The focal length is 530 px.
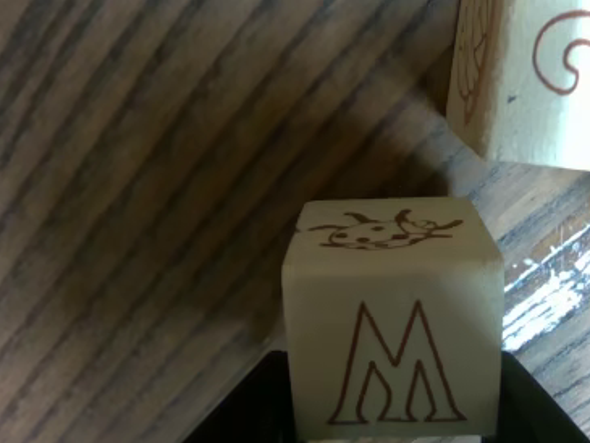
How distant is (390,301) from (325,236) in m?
0.016

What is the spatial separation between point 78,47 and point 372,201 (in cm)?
5.8

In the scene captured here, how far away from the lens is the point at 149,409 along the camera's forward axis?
124 millimetres

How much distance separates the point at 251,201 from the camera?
10.4 cm

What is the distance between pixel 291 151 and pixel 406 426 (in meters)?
0.051

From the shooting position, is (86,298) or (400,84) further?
(86,298)

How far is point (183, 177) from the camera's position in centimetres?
10.3

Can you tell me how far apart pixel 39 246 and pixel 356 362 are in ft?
0.230

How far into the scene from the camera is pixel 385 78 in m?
0.092

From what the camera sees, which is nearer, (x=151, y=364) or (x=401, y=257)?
(x=401, y=257)

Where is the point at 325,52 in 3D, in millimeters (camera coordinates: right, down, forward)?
(6, -30, 92)

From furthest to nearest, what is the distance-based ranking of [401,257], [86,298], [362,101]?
[86,298]
[362,101]
[401,257]

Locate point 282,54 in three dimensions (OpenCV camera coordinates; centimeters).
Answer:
(-0.2, -3.0, 9.3)

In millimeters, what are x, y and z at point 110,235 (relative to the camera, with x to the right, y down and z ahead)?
(-35, 3, 109)

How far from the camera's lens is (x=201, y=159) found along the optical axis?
0.334 ft

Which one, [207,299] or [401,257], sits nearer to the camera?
[401,257]

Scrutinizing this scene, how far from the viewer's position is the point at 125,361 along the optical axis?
120 mm

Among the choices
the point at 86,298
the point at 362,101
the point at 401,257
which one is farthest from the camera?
the point at 86,298

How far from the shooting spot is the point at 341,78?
3.67 inches

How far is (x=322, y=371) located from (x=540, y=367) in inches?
2.40

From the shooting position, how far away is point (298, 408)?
8.0 centimetres

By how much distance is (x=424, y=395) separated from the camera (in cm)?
7.6

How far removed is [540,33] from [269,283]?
0.232ft
